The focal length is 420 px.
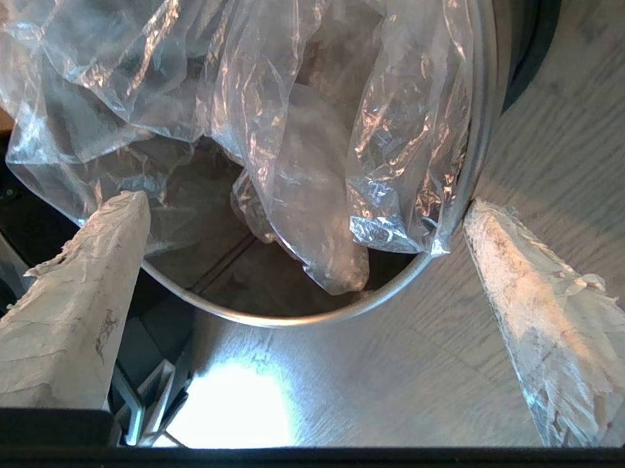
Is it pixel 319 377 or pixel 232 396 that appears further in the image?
pixel 232 396

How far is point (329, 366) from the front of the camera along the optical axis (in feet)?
2.21

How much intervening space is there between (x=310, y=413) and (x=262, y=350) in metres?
0.15

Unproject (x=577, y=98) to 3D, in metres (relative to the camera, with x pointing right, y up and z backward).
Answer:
(0.230, 0.119, -0.388)

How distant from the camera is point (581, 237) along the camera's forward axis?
442 millimetres

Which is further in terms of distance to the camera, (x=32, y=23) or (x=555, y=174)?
(x=555, y=174)

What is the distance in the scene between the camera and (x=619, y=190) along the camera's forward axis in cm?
41.1

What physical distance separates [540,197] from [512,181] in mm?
32

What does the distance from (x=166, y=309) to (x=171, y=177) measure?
1.421 ft

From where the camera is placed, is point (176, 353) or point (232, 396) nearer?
point (176, 353)

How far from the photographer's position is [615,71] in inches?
14.56

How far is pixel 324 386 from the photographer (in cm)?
70.0

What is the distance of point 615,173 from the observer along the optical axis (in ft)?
1.33

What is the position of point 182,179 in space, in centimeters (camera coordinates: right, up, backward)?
(-5.9, 2.4, -18.5)

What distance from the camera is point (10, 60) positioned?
6.04 inches

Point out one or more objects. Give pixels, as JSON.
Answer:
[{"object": "trash bag", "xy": [259, 97]}]

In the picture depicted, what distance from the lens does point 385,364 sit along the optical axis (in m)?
0.62

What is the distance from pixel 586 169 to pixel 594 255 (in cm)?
9.2
